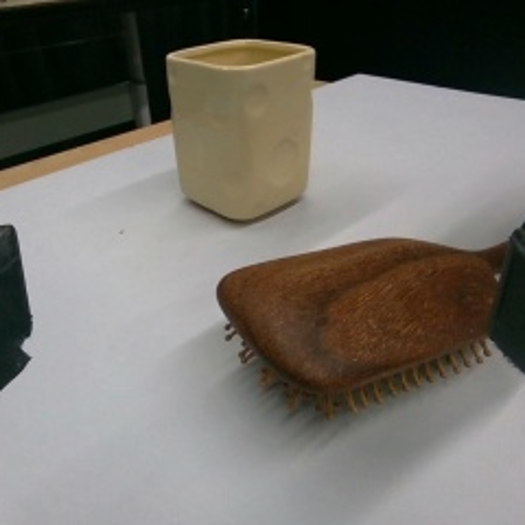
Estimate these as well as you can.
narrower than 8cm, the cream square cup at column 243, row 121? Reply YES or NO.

NO

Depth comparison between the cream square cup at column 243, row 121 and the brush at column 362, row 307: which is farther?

the cream square cup

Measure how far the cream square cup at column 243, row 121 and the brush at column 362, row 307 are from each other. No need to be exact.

6in

